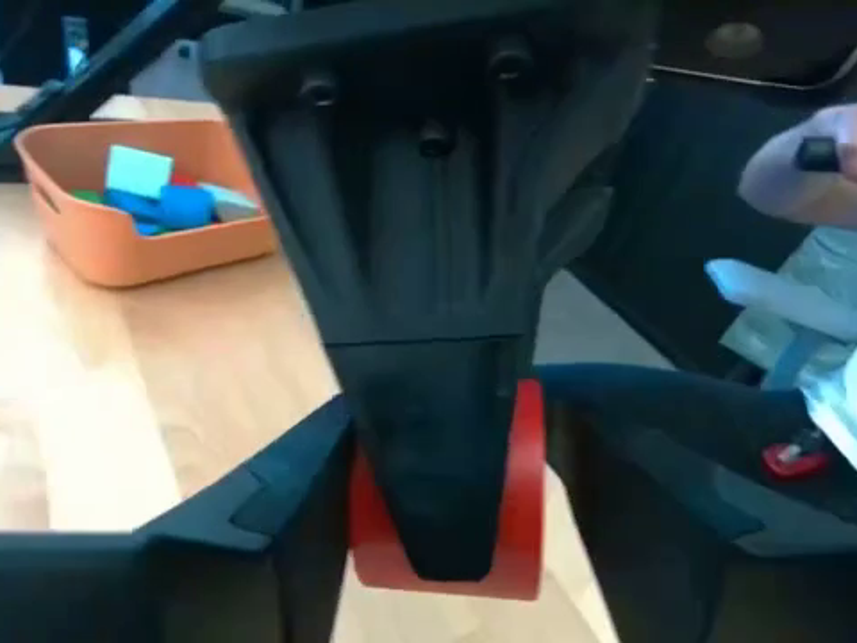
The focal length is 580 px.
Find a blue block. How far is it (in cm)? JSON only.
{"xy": [186, 202], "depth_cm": 37.2}
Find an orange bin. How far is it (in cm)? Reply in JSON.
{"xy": [115, 258], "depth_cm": 32.1}
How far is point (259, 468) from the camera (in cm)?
7.5
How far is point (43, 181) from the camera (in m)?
0.31
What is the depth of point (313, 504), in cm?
7.2
